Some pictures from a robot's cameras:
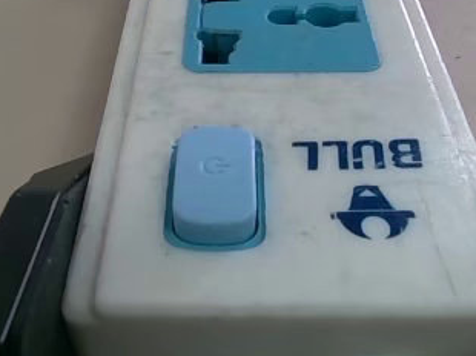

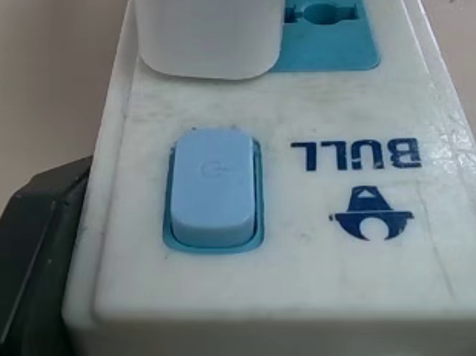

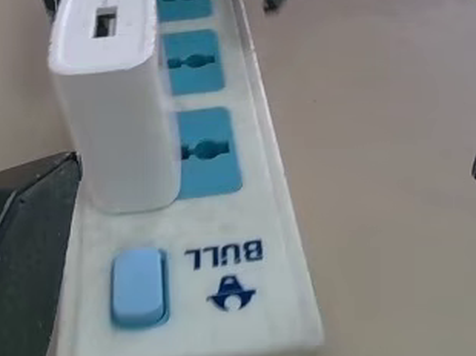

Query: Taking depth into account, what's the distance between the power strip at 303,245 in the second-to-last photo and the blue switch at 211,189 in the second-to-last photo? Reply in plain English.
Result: They're about 14mm apart.
